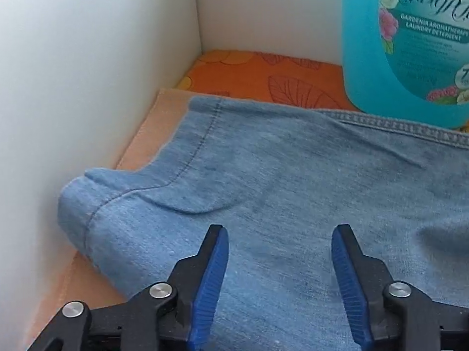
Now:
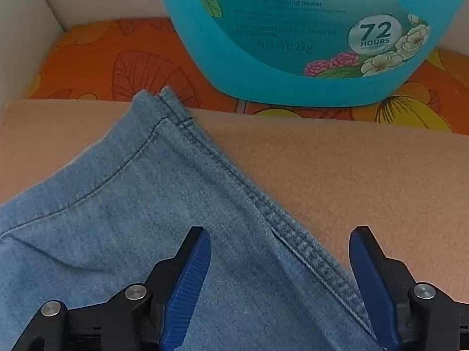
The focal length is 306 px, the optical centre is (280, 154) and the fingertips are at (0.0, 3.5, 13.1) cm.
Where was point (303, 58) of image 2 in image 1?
[429, 87]
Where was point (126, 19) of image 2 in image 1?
[268, 54]
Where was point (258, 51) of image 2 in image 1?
[406, 79]
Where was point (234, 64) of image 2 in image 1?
[385, 87]
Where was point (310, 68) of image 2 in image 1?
[431, 95]
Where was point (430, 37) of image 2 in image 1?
out of view
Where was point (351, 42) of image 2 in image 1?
[456, 79]
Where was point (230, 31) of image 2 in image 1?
[393, 64]
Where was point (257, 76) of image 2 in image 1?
[397, 97]
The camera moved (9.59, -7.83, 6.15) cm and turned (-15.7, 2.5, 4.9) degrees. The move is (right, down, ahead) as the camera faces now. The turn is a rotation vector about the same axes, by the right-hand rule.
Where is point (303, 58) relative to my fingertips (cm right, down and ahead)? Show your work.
Match in image 1: (429, 87)
Lens distortion: too large to triangulate
Depth ≈ 14.8 cm
Right of the camera ≈ 1.1 cm
Down from the camera ≈ -4.9 cm
From the fingertips = (right, down, depth) − fingertips = (1.1, -4.9, 14.8) − (0.0, 3.5, 13.1) = (1.1, -8.4, 1.7) cm
Between the fingers? no
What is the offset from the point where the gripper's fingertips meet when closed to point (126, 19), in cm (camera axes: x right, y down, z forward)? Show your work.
Match in image 1: (268, 54)
Lens distortion: too large to triangulate
Depth ≈ 22.7 cm
Right of the camera ≈ -13.6 cm
Down from the camera ≈ -12.0 cm
From the fingertips = (right, down, depth) − fingertips = (-13.6, -12.0, 22.7) − (0.0, 3.5, 13.1) = (-13.6, -15.5, 9.6) cm
Between the fingers? no
